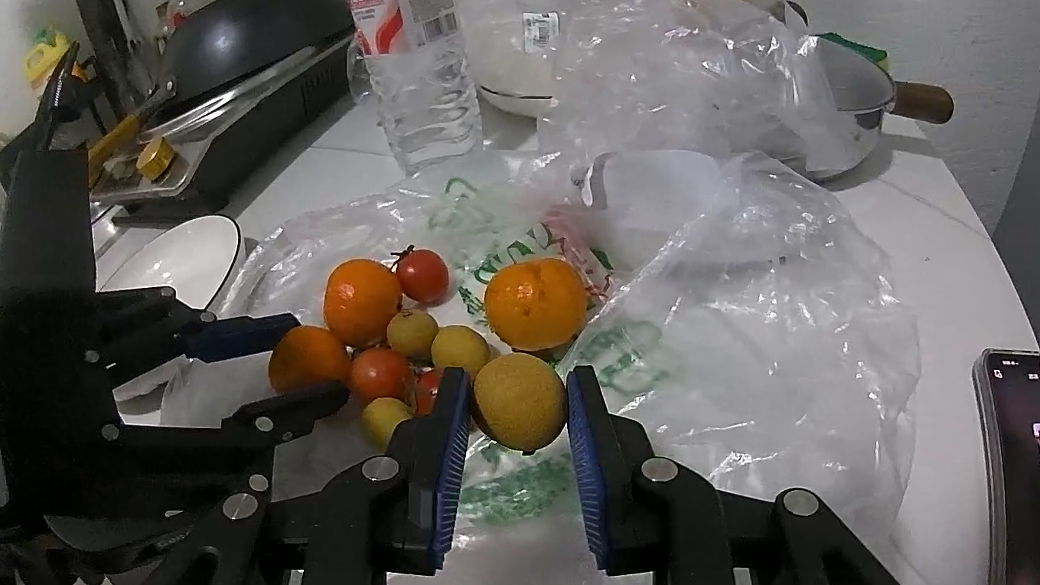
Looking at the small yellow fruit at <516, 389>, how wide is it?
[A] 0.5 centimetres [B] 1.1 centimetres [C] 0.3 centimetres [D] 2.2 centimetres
D
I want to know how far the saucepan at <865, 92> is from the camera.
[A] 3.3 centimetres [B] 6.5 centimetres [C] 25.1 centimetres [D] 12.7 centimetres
C
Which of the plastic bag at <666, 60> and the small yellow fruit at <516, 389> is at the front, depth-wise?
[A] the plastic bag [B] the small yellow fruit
B
